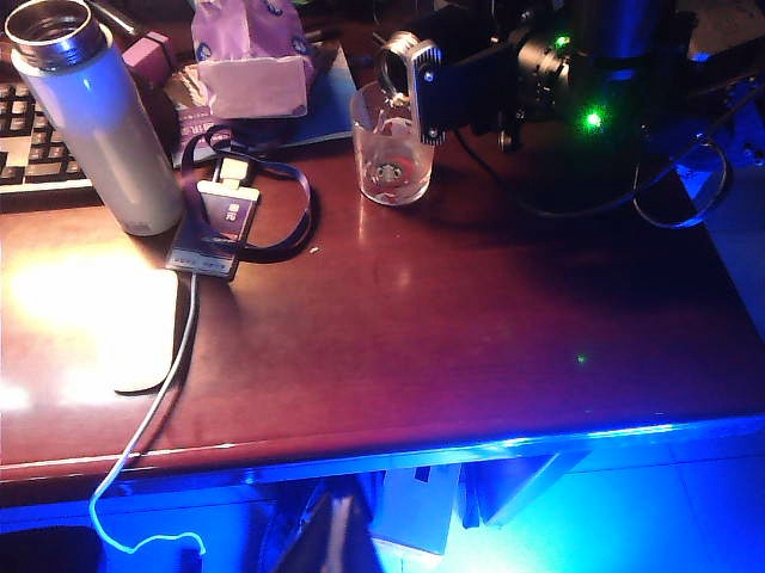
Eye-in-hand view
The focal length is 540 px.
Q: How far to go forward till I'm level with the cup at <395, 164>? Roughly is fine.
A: 0.41 metres
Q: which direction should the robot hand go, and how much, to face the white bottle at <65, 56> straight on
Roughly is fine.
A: 0.21 metres left and 0.04 metres up
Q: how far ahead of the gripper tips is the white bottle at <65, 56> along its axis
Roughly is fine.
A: 0.32 metres
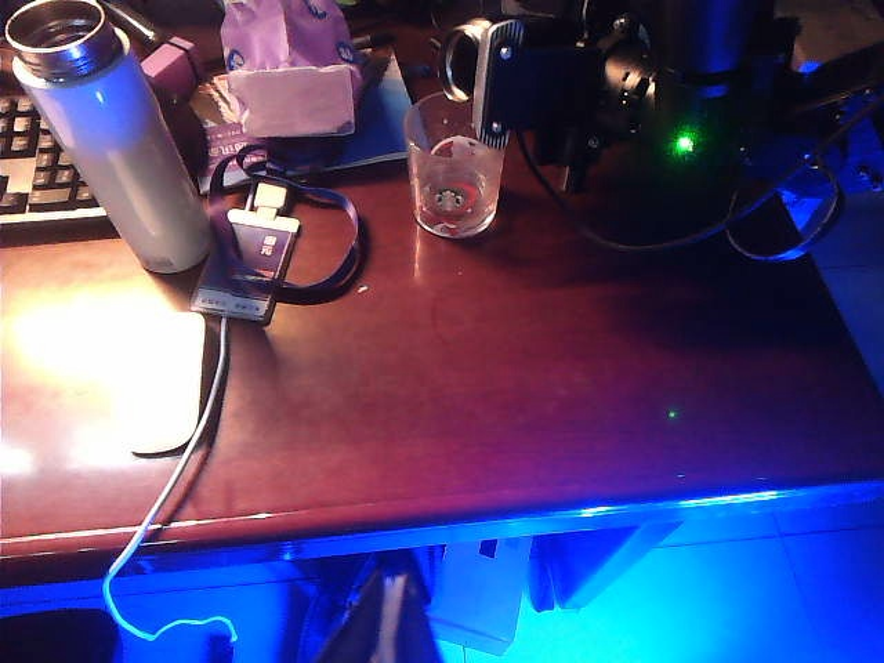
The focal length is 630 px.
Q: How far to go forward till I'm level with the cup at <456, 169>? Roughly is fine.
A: 0.40 metres
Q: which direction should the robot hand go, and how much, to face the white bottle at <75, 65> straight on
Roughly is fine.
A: 0.21 metres left and 0.04 metres up
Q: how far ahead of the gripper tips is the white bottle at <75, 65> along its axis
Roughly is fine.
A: 0.32 metres
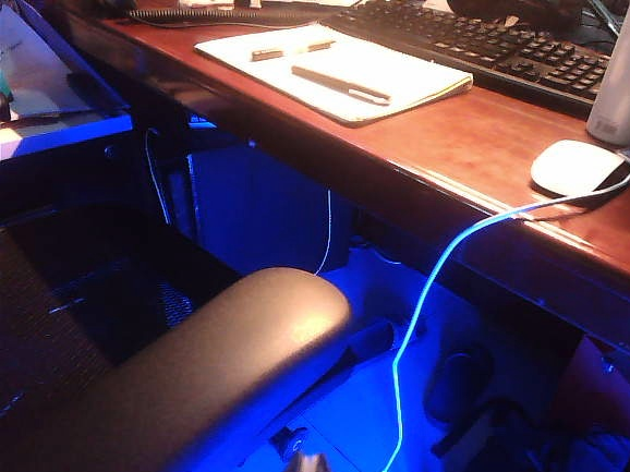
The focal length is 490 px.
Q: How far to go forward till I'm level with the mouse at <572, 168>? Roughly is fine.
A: 0.37 metres
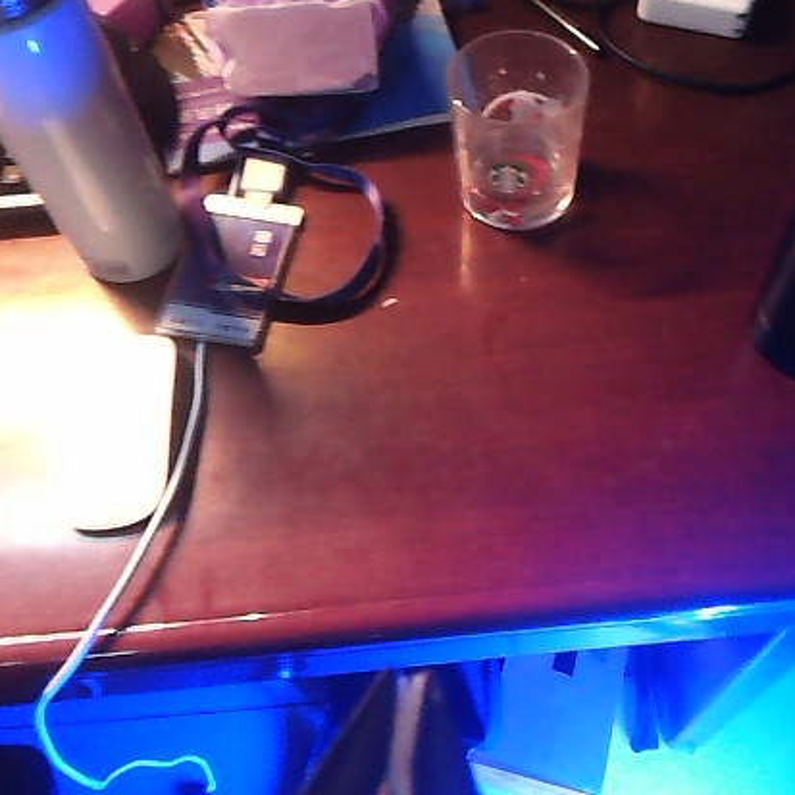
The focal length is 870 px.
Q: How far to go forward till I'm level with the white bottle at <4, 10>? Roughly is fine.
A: 0.32 metres
